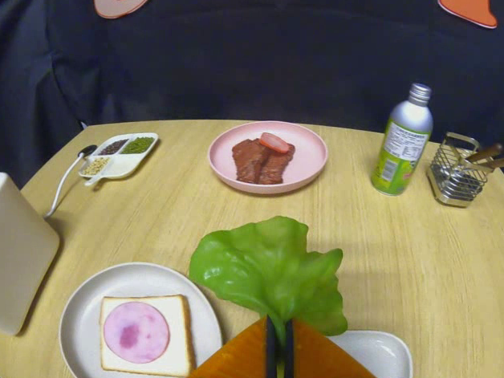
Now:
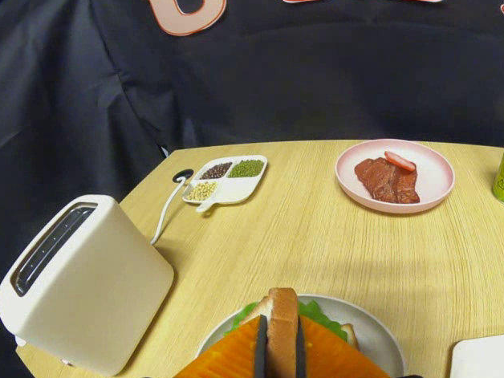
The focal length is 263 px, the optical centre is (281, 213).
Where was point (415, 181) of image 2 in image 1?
[286, 163]
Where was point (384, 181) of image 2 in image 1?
[250, 162]
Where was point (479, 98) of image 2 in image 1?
[387, 87]
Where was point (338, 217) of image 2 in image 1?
[201, 195]
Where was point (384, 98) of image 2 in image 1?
[285, 82]
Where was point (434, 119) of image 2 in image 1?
[334, 104]
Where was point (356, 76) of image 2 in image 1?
[260, 60]
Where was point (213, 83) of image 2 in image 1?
[131, 61]
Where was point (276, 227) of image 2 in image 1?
[146, 202]
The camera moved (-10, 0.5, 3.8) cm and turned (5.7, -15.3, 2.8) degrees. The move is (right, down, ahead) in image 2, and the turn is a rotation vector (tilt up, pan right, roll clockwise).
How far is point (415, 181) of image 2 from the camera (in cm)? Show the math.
Match in image 1: (286, 163)
Lens distortion: too large to triangulate
Depth ≈ 39.8 cm
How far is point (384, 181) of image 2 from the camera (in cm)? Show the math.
Match in image 1: (250, 162)
Lens distortion: too large to triangulate
Depth ≈ 38.2 cm
